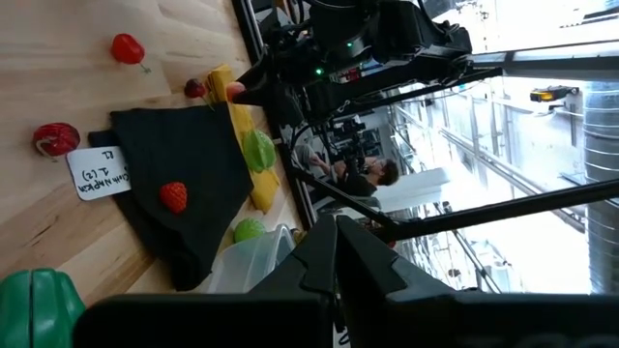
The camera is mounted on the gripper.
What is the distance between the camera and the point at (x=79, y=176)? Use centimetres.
around 21.1 centimetres
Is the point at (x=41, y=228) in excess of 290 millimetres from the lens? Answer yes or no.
no
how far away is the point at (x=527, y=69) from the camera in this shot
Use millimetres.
around 2378 millimetres
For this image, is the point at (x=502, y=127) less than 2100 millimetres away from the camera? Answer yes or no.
no
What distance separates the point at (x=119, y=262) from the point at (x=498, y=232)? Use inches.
around 149.4 inches
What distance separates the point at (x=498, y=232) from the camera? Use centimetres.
around 331.9 centimetres
